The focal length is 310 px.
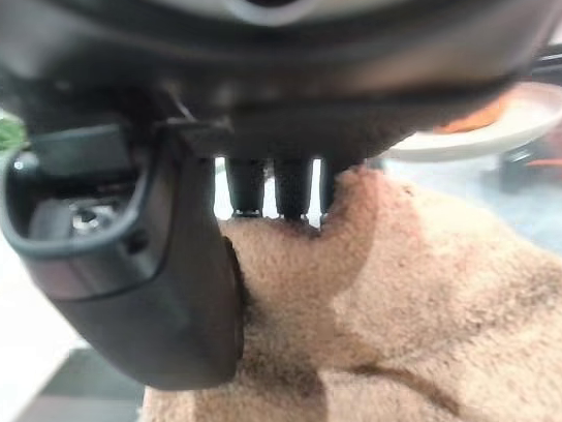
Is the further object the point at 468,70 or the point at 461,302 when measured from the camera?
the point at 461,302

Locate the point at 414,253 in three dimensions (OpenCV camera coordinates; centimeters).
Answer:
(4.0, 1.3, 9.6)

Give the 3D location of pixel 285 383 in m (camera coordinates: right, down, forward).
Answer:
(0.001, 0.051, 0.089)

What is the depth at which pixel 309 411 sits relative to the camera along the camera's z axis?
0.087 meters

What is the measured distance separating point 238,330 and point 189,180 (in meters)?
0.045

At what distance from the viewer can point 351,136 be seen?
0.070 meters

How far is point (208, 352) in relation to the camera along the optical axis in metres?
0.074

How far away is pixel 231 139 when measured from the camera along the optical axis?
0.214 ft

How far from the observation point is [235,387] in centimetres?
8.9

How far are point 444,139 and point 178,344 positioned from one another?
273 millimetres

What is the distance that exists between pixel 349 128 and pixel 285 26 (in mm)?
26

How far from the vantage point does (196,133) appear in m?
0.062

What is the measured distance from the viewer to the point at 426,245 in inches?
3.82

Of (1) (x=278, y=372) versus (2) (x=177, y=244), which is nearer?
(2) (x=177, y=244)

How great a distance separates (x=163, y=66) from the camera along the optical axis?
49 millimetres

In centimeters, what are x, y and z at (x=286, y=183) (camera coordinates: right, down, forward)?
(0.2, -0.9, 10.2)

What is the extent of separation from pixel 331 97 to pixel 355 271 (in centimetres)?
5.4

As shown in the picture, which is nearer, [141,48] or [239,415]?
[141,48]

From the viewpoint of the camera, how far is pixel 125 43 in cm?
4.6

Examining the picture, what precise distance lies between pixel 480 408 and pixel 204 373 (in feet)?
0.242
